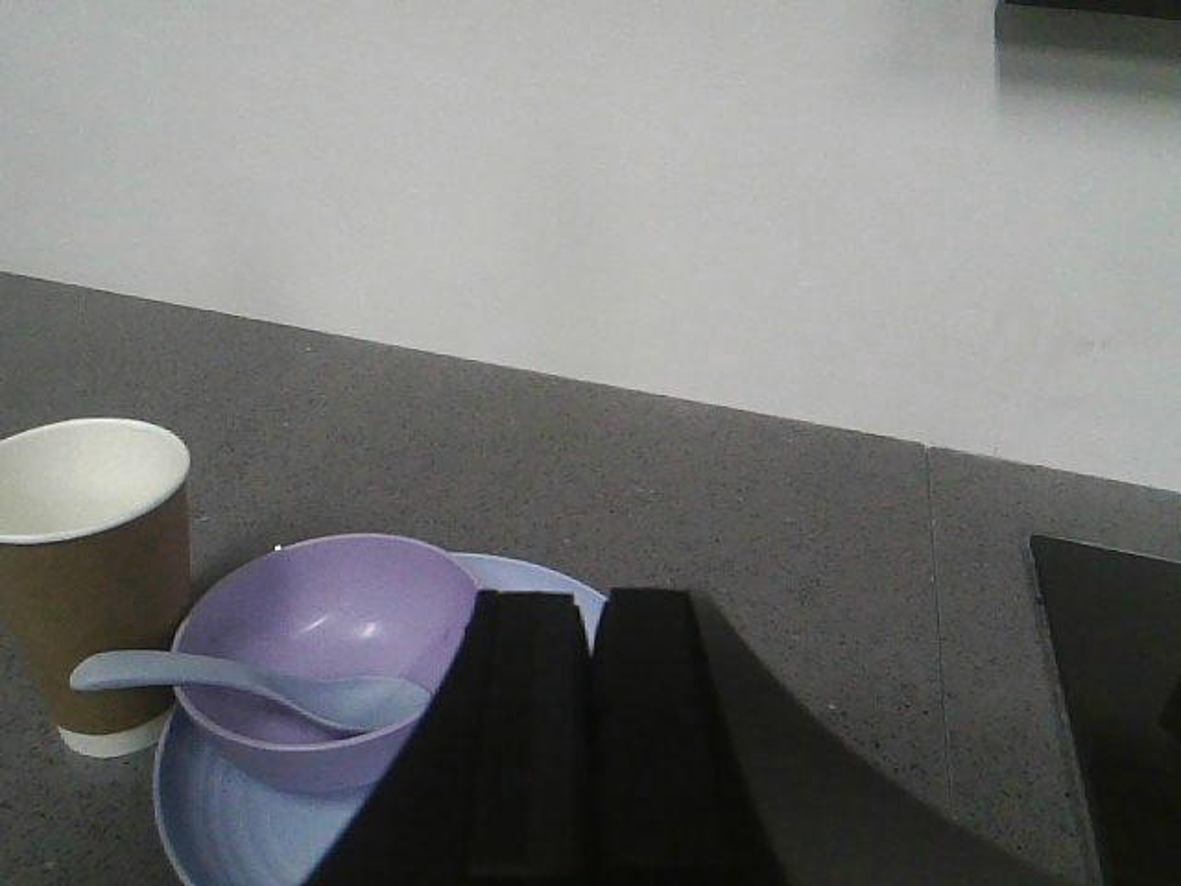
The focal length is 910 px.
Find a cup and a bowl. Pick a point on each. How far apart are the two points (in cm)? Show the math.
Cup: pixel (93, 488), depth ≈ 41.4 cm
Bowl: pixel (338, 604), depth ≈ 45.8 cm
Difference across the image ≈ 11.6 cm
Depth difference = 45.8 - 41.4 = 4.4 cm
Distance = sqrt(difference across the image^2 + depth difference^2) = sqrt(11.6^2 + 4.4^2) = 12.4 cm
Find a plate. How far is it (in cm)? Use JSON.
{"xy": [231, 831], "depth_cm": 36.7}
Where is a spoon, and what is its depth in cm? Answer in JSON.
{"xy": [338, 702], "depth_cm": 42.6}
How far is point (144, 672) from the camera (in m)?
0.357
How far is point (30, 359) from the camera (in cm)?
73.1
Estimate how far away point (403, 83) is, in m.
0.688
